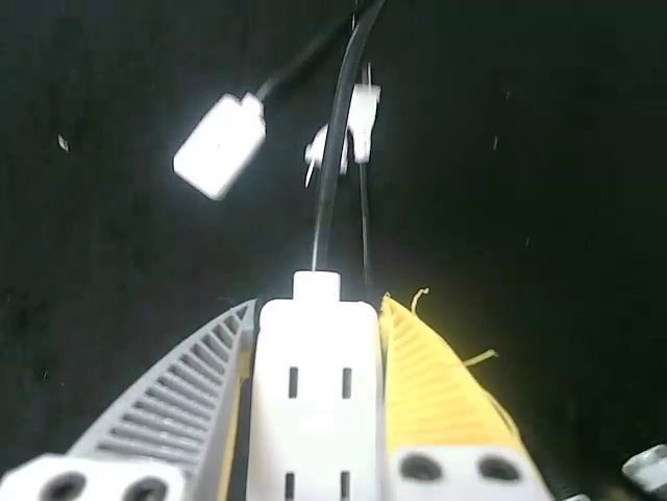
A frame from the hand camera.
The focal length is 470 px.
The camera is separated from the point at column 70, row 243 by 270 millimetres.
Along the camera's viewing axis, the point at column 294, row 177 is 276 millimetres out.
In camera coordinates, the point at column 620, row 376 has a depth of 293 millimetres.
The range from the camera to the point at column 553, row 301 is 290 millimetres.
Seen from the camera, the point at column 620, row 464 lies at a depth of 295 millimetres.
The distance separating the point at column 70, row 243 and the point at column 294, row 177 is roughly 132 millimetres.
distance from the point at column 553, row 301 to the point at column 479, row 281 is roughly 48 millimetres
